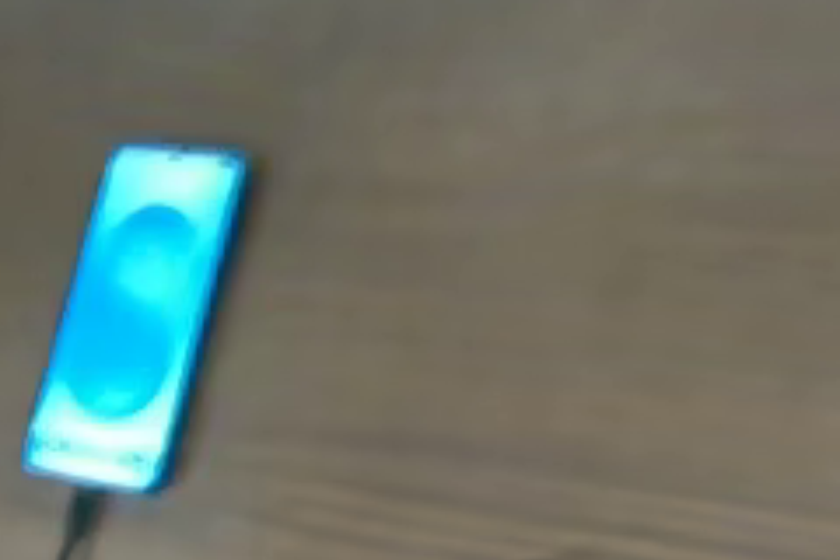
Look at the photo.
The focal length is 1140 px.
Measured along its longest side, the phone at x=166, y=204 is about 16.2 centimetres.
